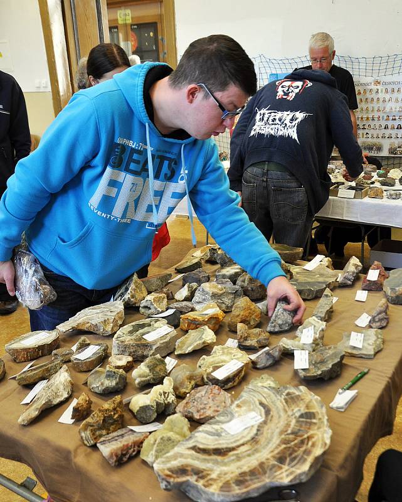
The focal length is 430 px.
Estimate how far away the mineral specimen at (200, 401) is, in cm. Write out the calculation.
Opposite edges: (184, 416), (222, 389)
Real span ≈ 12.0 cm
Apparent span = sqrt((222 - 184)^2 + (416 - 389)^2) = 47 px
Distance from the camera = focal length * real span / apparent span = 430 * 12.0 / 47 = 109.8 cm
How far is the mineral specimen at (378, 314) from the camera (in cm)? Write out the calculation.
Opposite edges: (384, 298), (378, 329)
Real span ≈ 10.9 cm
Apparent span = sqrt((384 - 378)^2 + (329 - 298)^2) = 32 px
Distance from the camera = focal length * real span / apparent span = 430 * 10.9 / 32 = 146.5 cm
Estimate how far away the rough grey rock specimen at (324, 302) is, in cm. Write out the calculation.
Opposite edges: (331, 290), (317, 318)
Real span ≈ 11.6 cm
Apparent span = sqrt((331 - 317)^2 + (318 - 290)^2) = 31 px
Distance from the camera = focal length * real span / apparent span = 430 * 11.6 / 31 = 160.9 cm
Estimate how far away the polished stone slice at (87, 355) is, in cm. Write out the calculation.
Opposite edges: (74, 367), (107, 345)
Real span ≈ 12.2 cm
Apparent span = sqrt((107 - 74)^2 + (367 - 345)^2) = 40 px
Distance from the camera = focal length * real span / apparent span = 430 * 12.2 / 40 = 131.2 cm
